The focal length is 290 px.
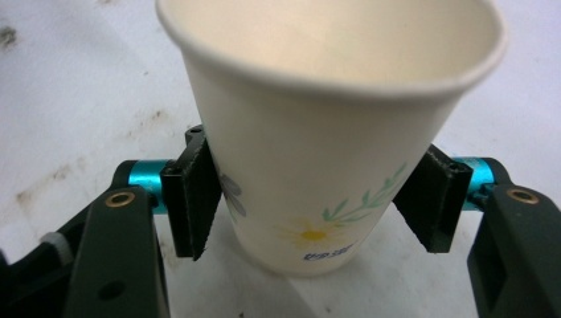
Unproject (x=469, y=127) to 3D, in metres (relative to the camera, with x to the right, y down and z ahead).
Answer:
(0.098, -0.016, 0.148)

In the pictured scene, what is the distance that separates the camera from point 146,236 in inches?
2.25

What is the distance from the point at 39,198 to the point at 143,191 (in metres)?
0.094

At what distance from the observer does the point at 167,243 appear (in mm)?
111

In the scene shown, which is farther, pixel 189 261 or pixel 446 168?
pixel 189 261

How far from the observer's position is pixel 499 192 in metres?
0.069

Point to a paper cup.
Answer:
(331,133)

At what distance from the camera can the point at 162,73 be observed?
0.175m

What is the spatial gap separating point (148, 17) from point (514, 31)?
0.260 m

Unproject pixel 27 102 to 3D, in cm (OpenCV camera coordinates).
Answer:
(-14.3, -3.2, 16.2)

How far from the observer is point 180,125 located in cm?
15.1

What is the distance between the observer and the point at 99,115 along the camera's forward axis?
15.6 cm

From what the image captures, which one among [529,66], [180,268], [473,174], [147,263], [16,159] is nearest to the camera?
[147,263]

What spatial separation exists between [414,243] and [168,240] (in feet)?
0.315

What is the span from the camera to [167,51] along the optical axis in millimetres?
188

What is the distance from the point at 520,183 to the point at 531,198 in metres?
0.079

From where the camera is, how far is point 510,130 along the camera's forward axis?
14.7 cm

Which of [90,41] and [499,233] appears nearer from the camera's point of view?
[499,233]
